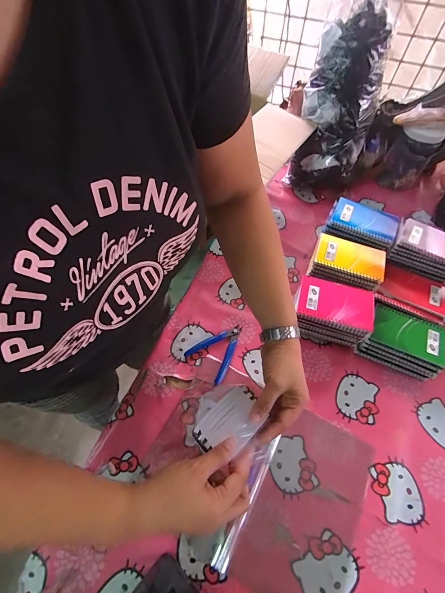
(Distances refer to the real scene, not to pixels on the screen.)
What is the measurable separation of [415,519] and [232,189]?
54.5 centimetres

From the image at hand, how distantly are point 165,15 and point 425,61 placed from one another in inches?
36.58

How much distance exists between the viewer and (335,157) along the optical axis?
715 millimetres

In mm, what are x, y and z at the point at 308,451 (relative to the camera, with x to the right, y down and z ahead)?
(141, 254, 467)

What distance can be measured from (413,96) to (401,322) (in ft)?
2.249

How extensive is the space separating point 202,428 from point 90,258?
257mm

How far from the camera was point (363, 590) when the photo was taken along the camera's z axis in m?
0.381

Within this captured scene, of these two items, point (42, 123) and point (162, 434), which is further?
point (162, 434)

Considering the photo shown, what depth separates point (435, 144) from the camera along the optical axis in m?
0.702

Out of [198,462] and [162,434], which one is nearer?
[198,462]

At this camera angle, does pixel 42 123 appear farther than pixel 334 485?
No

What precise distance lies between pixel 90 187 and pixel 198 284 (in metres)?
0.432

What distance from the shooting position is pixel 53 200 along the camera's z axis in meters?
0.185

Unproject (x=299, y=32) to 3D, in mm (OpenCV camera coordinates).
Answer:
(210, -719, 775)

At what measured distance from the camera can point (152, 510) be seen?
27.2cm

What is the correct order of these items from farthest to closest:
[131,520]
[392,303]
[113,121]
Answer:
1. [392,303]
2. [131,520]
3. [113,121]

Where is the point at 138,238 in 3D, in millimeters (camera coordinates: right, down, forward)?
(-70, -48, 237)

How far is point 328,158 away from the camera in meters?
0.703

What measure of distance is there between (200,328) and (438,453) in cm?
45.6

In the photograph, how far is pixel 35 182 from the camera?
17.3 cm

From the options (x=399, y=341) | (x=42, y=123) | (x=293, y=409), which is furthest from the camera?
(x=399, y=341)

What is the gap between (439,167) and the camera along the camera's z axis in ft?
2.789

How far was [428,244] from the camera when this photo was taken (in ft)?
1.887
